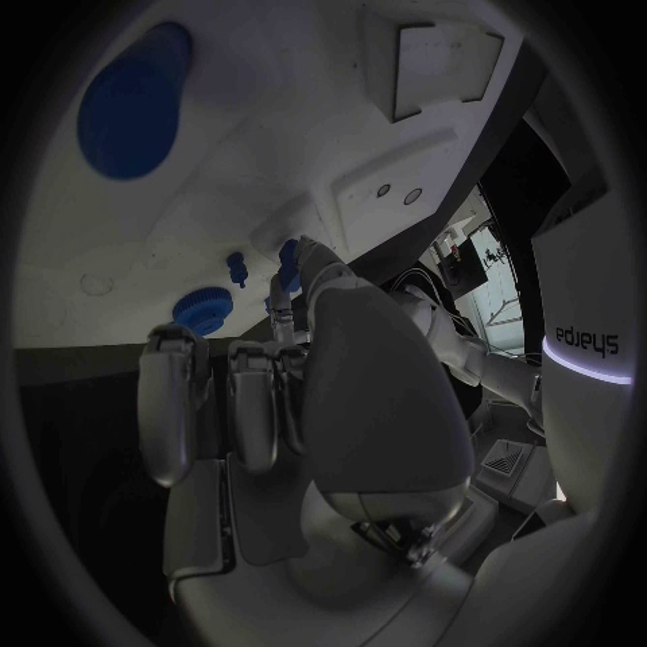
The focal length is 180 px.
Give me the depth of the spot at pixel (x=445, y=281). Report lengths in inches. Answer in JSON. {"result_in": 57.2}
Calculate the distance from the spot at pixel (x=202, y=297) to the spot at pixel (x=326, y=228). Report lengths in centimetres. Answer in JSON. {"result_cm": 12.2}
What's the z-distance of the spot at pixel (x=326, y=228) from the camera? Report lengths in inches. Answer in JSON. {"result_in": 6.3}
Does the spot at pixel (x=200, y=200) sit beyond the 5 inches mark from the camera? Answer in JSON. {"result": false}
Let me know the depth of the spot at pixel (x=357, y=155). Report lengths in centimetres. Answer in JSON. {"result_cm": 9.8}
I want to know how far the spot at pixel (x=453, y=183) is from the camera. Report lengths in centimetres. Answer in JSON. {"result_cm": 18.4}
